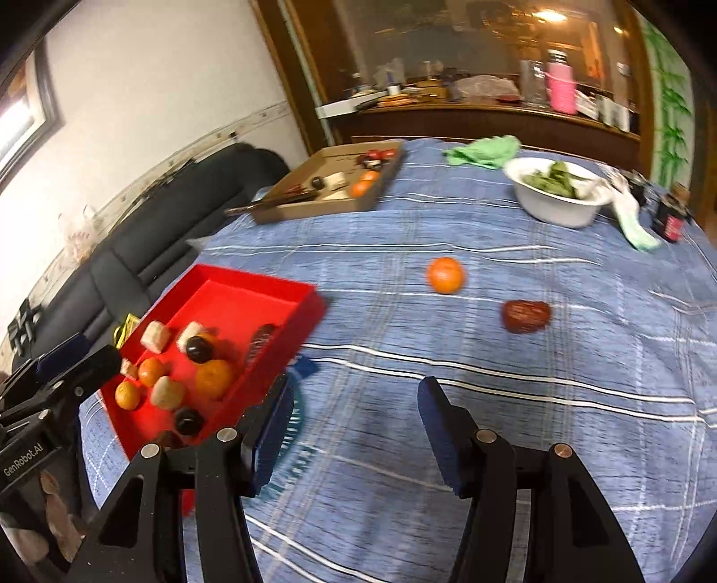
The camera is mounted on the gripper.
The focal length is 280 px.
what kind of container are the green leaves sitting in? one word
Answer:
bowl
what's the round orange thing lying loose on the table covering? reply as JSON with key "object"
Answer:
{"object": "mandarin"}
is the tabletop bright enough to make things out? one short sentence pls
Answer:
Yes, the tabletop is well lit and the items on it are easy to make out.
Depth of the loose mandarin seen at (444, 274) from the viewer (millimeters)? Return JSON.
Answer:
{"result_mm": 224}
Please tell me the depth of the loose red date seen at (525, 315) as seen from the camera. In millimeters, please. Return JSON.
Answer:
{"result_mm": 177}
